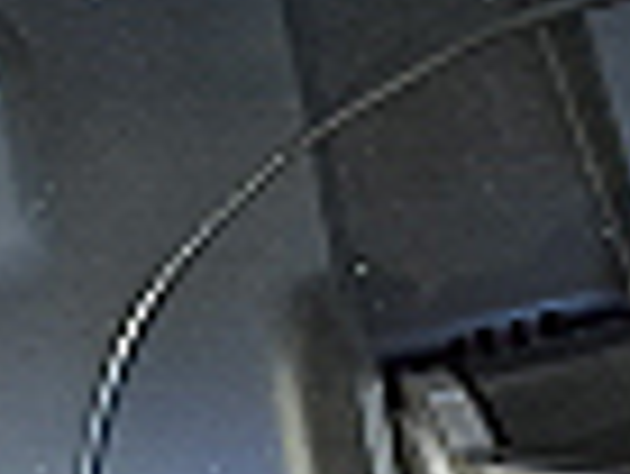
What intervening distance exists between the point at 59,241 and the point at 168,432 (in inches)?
4.07

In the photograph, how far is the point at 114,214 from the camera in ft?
1.372

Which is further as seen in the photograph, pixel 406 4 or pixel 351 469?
pixel 406 4

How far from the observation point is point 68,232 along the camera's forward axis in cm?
41.2

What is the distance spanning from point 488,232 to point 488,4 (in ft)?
0.542

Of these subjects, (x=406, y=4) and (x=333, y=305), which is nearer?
(x=333, y=305)

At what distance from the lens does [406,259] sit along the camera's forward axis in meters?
0.466

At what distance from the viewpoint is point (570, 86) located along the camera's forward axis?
1.703 feet

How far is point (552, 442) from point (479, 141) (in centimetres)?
22.1

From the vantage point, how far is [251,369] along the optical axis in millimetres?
412

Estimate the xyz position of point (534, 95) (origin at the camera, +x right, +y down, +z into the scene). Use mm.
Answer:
(143, -92, 517)

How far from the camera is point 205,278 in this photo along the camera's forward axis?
0.419 metres

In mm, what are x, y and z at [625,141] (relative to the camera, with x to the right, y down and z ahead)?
(191, -59, 482)

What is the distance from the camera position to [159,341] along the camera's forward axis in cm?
40.8

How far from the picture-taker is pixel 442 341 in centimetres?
45.5

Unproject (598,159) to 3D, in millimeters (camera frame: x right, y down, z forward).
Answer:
(181, -49, 502)

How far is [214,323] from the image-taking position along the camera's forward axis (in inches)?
16.30

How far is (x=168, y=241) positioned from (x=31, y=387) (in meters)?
0.087

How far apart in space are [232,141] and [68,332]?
12.1cm

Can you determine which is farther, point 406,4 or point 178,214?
point 406,4

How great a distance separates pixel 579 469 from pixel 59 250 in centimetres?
26.0
